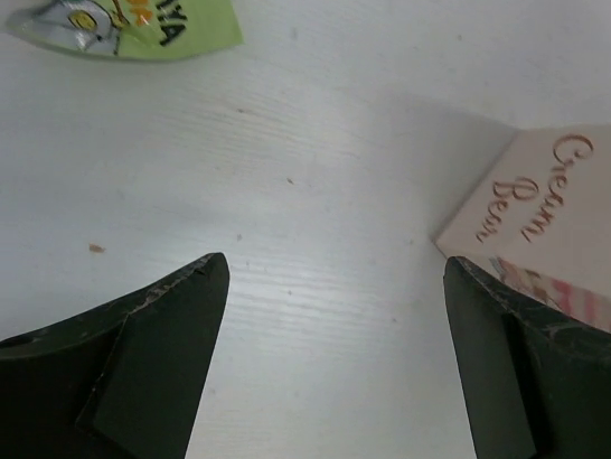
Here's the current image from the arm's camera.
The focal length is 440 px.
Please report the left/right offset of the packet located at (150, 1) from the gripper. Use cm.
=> 8.8 left
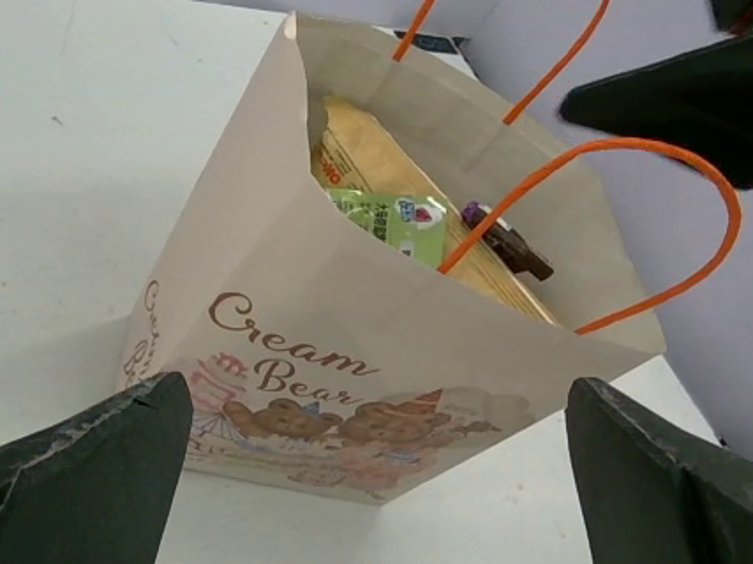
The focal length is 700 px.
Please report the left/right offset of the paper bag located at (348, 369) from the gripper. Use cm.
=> 2.1 left
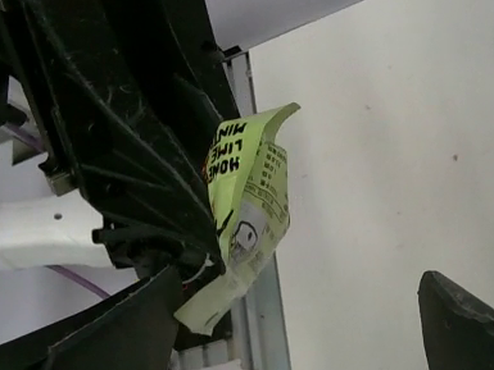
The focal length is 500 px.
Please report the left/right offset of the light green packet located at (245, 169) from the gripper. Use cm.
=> 2.0 left
